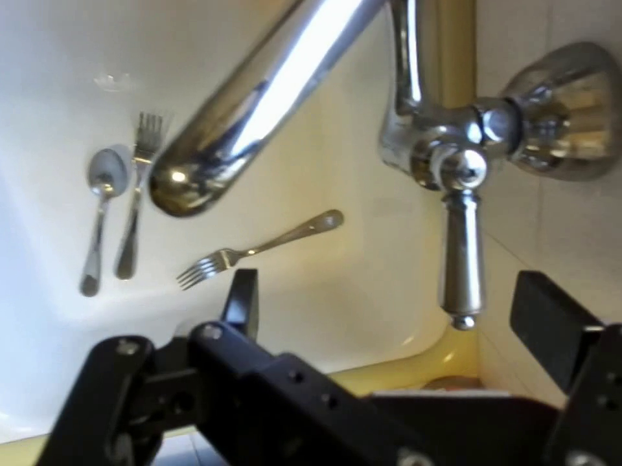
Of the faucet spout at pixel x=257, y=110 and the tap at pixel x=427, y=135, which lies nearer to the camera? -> the faucet spout
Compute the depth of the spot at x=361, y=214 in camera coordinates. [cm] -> 57.8cm
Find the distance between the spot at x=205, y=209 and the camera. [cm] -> 17.4cm
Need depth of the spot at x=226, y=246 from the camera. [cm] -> 58.2cm
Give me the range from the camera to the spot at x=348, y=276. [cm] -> 58.7cm
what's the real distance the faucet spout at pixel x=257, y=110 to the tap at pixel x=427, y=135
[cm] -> 8.0cm
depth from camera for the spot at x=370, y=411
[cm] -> 8.0cm
